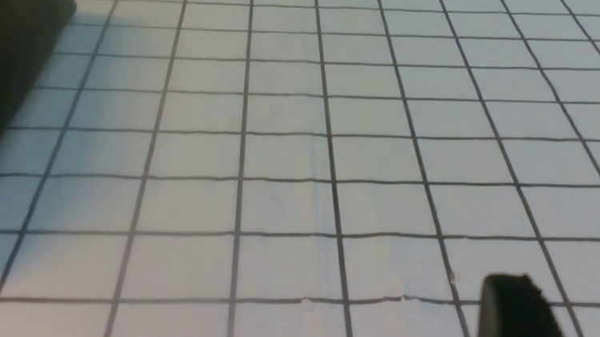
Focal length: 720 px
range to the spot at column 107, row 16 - 50 cm
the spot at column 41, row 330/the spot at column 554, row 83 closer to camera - the spot at column 41, row 330
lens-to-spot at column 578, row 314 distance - 31 cm
